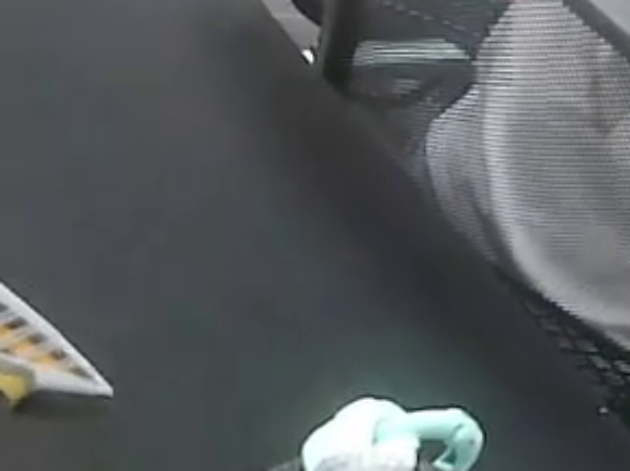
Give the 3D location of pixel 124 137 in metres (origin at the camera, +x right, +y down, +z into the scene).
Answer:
(-0.097, -0.050, 0.540)

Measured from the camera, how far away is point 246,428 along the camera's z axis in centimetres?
43.8

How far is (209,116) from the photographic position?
1.903 feet

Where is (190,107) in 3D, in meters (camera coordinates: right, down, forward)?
(-0.069, -0.071, 0.579)

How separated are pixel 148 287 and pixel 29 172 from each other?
81mm

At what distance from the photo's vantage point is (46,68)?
0.55 m

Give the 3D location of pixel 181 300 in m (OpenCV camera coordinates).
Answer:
(-0.062, 0.031, 0.477)

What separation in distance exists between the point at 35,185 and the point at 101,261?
51mm

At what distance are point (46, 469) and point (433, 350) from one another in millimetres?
211

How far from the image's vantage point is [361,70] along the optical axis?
27.82 inches

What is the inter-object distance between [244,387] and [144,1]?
0.28m

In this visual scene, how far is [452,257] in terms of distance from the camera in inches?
22.82

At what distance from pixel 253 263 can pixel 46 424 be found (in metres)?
0.14

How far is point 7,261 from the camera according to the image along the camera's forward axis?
0.46 metres

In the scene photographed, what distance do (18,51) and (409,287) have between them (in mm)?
238

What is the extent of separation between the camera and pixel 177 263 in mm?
492

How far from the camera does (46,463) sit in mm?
394

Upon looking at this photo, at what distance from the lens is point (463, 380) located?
0.51m
